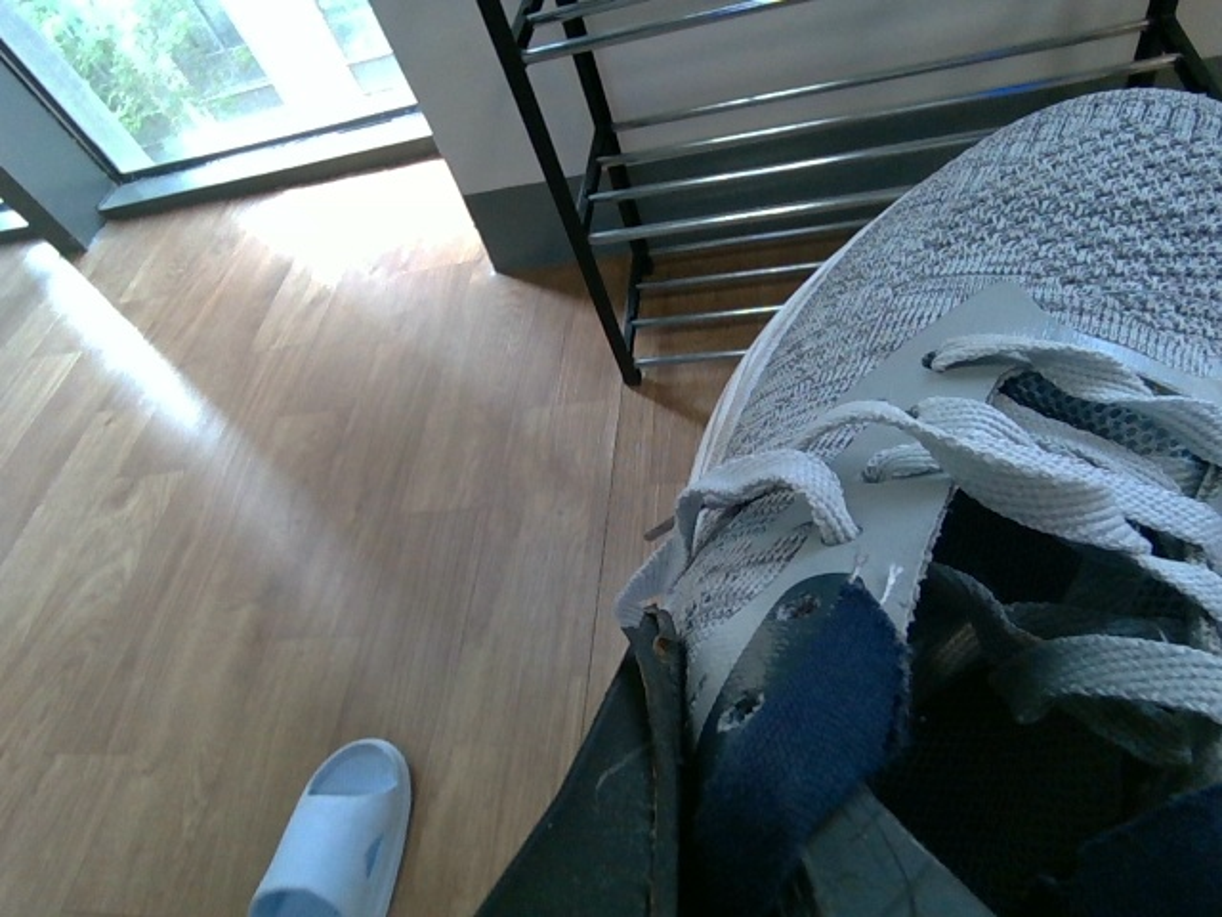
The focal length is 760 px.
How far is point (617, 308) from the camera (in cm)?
89.8
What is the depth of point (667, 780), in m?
0.065
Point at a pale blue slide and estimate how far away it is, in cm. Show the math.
Position in the image: (337, 858)
Endpoints: (289, 821), (402, 849)
Size in pixels = sqrt((402 - 289)^2 + (849 - 821)^2) = 116 px
Real size: about 9.4 cm
Distance = focal length * real size / size in pixels = 760 * 9.4 / 116 = 61.6 cm
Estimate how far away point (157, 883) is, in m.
0.652
